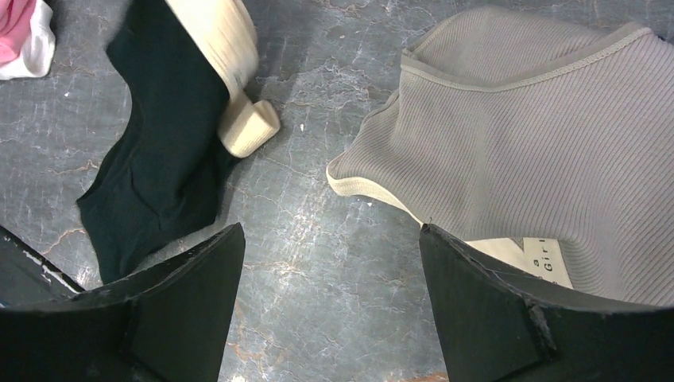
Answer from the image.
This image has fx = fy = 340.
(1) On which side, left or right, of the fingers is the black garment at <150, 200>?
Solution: Left
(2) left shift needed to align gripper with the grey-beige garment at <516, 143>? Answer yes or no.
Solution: No
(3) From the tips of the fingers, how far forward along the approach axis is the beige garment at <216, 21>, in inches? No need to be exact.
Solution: 5 in
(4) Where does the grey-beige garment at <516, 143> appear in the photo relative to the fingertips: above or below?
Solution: Above
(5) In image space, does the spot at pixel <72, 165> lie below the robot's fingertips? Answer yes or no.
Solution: No
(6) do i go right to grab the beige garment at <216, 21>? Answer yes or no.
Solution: No
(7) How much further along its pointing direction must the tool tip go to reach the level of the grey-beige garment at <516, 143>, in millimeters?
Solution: 40 mm
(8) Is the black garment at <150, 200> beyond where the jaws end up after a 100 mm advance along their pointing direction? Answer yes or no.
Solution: No
